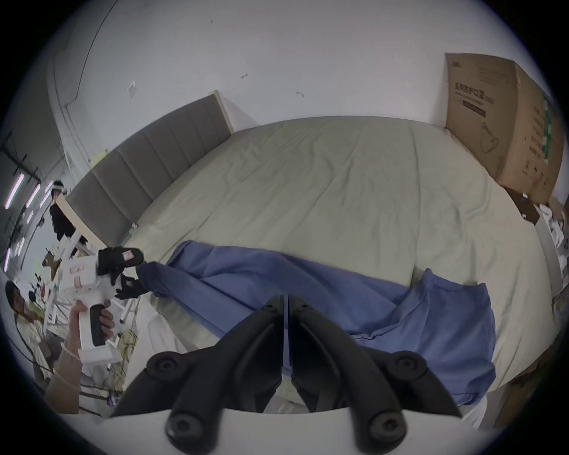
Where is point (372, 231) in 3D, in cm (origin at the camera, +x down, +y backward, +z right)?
(0.7, -27.9, 16.1)

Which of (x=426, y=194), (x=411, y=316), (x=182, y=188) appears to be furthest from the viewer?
(x=182, y=188)

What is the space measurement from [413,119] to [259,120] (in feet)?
3.364

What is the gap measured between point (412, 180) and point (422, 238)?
18.8 centimetres

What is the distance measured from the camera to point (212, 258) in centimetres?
30.8

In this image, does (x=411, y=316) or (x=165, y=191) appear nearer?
(x=411, y=316)

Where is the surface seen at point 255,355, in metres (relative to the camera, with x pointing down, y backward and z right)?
(0.052, -0.055, -0.012)

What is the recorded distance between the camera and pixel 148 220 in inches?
21.45

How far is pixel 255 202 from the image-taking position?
41.7 centimetres

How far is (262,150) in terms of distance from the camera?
0.659 m

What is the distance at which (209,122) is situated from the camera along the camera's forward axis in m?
0.907

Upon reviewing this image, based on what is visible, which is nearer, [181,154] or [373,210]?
[373,210]

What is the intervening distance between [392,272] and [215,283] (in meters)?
0.290

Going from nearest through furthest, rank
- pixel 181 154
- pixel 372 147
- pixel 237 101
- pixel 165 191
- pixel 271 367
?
pixel 271 367 → pixel 372 147 → pixel 165 191 → pixel 181 154 → pixel 237 101

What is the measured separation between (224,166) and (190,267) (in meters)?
0.489

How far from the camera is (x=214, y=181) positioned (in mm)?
575

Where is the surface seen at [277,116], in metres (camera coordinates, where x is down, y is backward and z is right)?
(-0.754, -0.982, -0.046)

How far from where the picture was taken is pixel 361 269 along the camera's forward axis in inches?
9.45

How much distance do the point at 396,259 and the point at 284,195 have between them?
0.930ft

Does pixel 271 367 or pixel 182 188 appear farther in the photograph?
pixel 182 188

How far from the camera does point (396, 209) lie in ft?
0.968

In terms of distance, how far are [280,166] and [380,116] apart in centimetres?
76.6

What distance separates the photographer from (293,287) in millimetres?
230
